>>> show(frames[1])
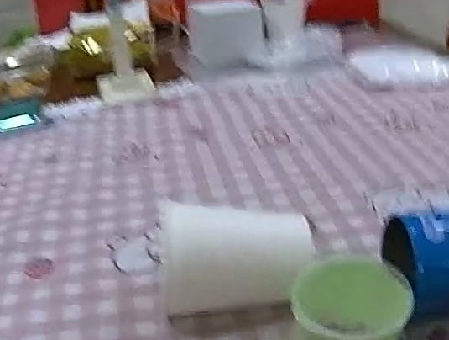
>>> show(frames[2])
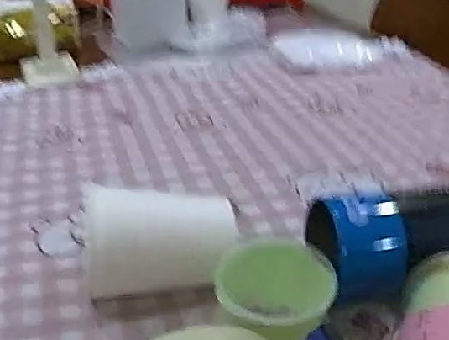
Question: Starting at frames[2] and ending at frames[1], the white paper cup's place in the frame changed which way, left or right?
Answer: right

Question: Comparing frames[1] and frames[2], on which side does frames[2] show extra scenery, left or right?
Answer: right

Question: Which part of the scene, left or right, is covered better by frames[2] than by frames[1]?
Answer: right

